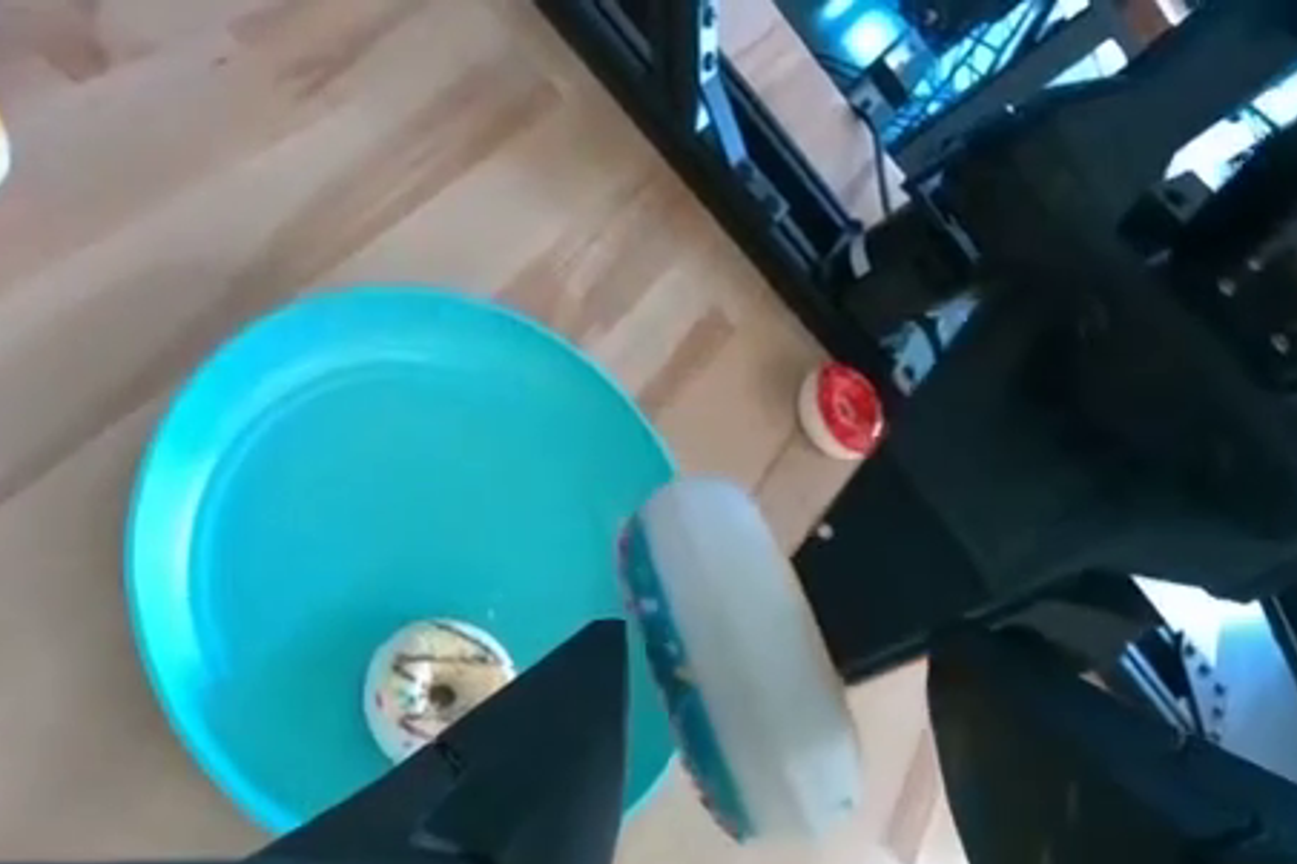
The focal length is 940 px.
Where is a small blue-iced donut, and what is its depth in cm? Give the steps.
Location: (730, 704)
Edge pixels: (675, 480), (804, 836)
Apparent size = √((804 − 675)² + (836 − 480)²) = 379 px
Actual size ≈ 4.6 cm
Depth = focal length × actual size / apparent size = 940 × 4.6 / 379 = 11.4 cm
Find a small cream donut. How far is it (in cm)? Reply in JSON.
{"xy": [434, 684], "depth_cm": 28.5}
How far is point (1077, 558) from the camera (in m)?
0.126
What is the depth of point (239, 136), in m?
0.323
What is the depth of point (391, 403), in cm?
32.1
